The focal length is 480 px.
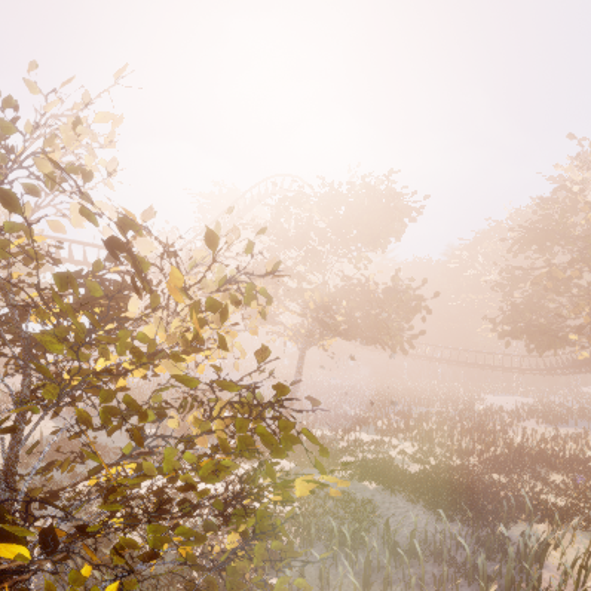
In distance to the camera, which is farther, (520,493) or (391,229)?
(391,229)

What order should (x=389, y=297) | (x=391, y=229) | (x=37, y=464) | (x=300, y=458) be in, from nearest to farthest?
(x=37, y=464) → (x=300, y=458) → (x=389, y=297) → (x=391, y=229)

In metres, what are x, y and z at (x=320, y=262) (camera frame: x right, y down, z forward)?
(1.50, -1.83, 27.45)

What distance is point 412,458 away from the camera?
24.9 metres

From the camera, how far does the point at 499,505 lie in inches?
622

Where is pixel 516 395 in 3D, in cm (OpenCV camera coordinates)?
(2896, 1319, 5975)

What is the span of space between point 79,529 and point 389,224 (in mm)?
25686

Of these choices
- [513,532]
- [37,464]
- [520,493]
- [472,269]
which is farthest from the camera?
[472,269]

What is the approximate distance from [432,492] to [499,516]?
2.84 m

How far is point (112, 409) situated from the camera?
2.58 meters

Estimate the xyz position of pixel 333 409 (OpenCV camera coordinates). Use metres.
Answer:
(2.91, 8.53, 34.71)

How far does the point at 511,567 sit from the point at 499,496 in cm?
855

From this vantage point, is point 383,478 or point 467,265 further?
point 467,265

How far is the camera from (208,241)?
3.42 meters

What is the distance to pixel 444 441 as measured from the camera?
27.8m

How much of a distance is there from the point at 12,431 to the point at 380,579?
1068cm

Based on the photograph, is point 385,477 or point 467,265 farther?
point 467,265

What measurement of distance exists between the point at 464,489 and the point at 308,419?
527 inches

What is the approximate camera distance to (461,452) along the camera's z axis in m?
26.3

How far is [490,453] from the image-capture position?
27.0 meters

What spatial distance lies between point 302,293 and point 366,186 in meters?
6.98

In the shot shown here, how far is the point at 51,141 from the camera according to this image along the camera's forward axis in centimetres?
434

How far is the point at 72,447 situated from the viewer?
20603mm
